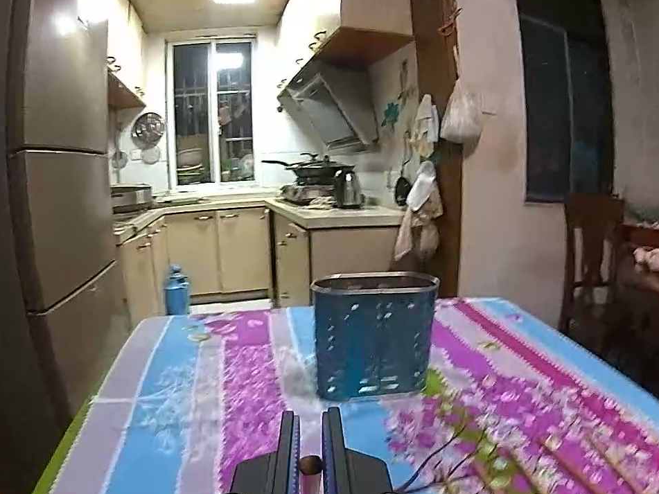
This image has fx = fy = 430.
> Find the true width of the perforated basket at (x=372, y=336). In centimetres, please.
14.4 centimetres
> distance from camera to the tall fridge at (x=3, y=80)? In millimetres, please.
635 millimetres
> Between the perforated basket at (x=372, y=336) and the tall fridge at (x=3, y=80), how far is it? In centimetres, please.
90.2 centimetres
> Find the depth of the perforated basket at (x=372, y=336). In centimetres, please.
50.7 centimetres
